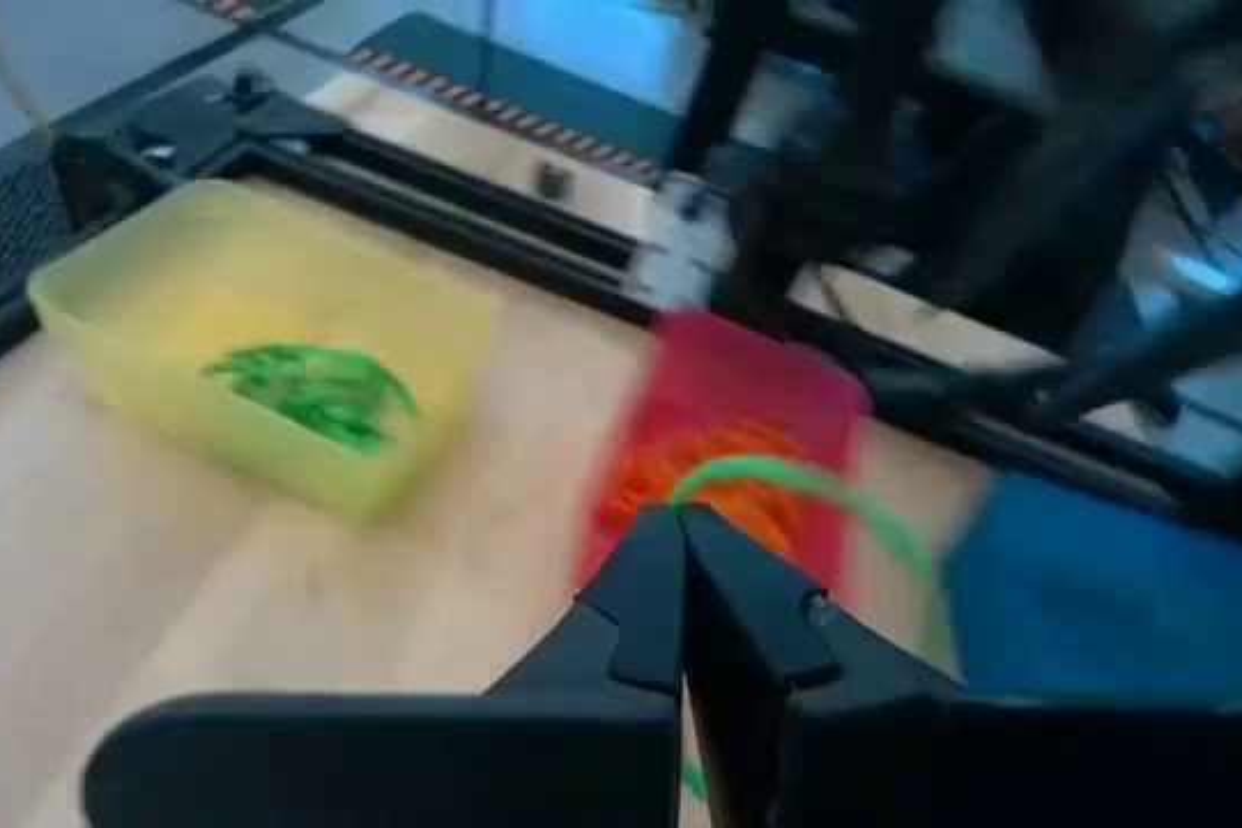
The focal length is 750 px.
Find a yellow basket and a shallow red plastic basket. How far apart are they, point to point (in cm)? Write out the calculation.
Yellow basket: at (219, 274), depth ≈ 44.2 cm
Shallow red plastic basket: at (725, 378), depth ≈ 45.9 cm
Gap in the image plane ≈ 31.0 cm
Depth gap = 45.9 − 44.2 = 1.7 cm
Distance = √(gap in the image plane² + depth gap²) = √(31.0² + 1.7²) = 31.0 cm
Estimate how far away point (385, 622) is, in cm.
34.1
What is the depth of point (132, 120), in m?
0.491
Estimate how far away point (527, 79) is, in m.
2.647
